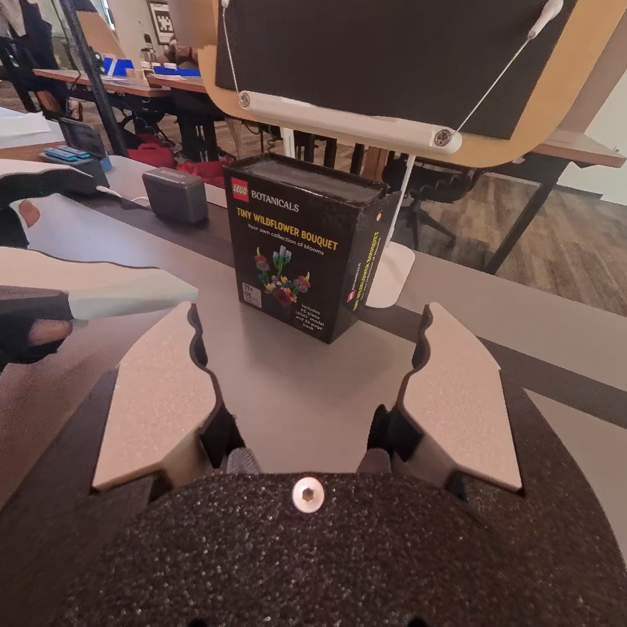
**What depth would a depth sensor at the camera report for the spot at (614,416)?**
22.7 centimetres

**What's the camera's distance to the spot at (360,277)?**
22.2 centimetres

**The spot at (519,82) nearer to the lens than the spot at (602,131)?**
yes

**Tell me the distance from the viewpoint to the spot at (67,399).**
19.2 centimetres

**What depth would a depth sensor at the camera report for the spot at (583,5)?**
17.0 centimetres

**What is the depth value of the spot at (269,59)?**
24.4 centimetres

